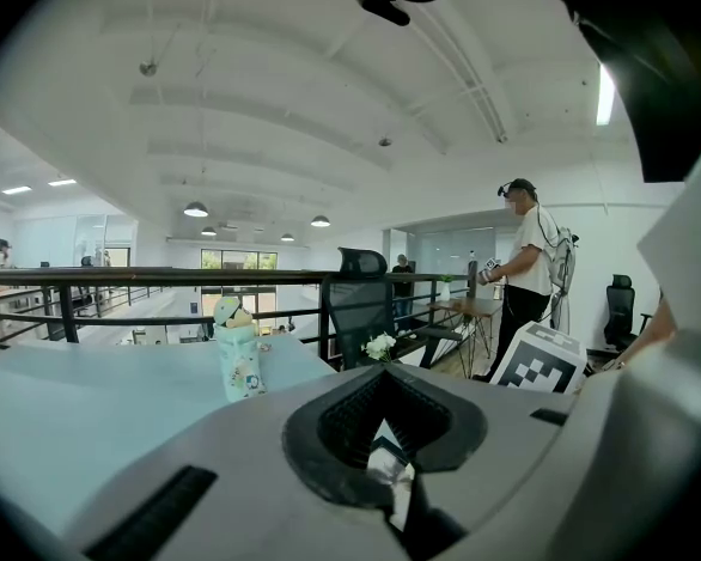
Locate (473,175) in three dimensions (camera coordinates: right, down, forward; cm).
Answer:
(247.7, -208.4, 291.1)

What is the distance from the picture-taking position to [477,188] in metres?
2.91

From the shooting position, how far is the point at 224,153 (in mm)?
3019

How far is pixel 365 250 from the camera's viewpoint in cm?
107.5

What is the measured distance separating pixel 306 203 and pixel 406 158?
134.63 inches

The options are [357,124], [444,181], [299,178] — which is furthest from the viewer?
[299,178]

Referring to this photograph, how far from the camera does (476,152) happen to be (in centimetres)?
273.3

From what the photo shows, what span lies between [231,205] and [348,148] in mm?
4101

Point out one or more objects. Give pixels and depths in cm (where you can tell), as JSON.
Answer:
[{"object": "black mesh office chair", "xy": [364, 297]}, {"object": "pastel plush toy", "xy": [236, 358], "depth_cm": 26.5}, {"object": "pale blue table", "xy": [83, 408]}]

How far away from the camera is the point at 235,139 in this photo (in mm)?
2708

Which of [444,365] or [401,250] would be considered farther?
[401,250]

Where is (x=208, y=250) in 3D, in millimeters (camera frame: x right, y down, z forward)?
(-4772, -1004, 5011)

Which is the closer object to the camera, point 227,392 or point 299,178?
point 227,392

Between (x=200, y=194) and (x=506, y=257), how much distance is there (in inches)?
325.33

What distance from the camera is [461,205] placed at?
3223 mm

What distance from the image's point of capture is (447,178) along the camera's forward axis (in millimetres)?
3310

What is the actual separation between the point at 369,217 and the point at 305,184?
2.08 meters

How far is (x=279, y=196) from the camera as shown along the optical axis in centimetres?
499.3
